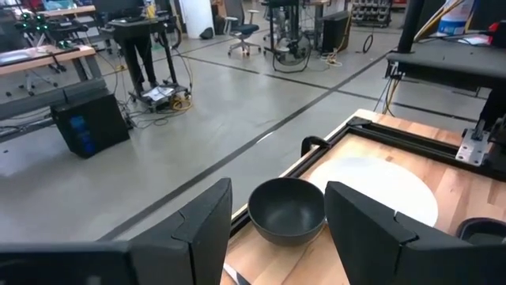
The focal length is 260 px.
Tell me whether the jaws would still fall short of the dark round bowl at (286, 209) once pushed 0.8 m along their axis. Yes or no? no
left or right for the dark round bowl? right
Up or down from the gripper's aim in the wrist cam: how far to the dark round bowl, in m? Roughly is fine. 0.25 m down
